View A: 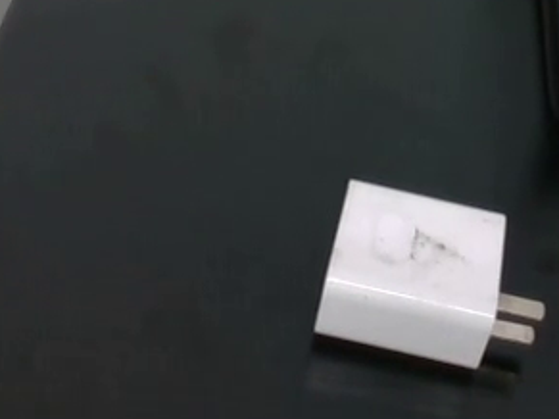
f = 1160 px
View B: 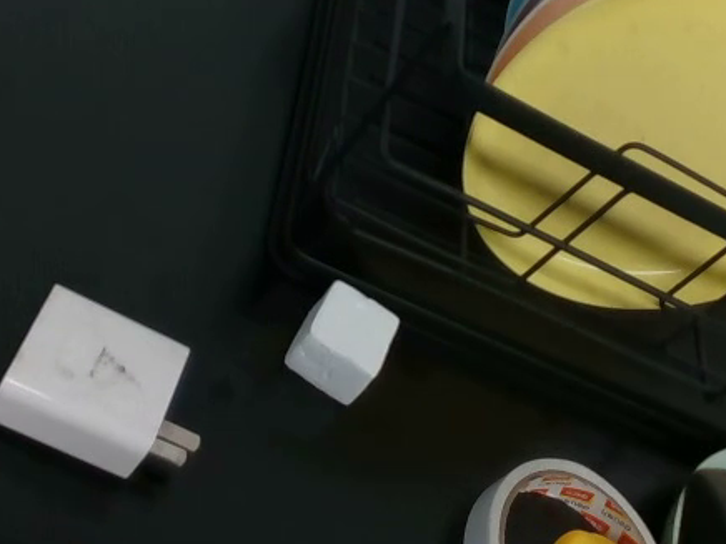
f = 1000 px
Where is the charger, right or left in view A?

Right.

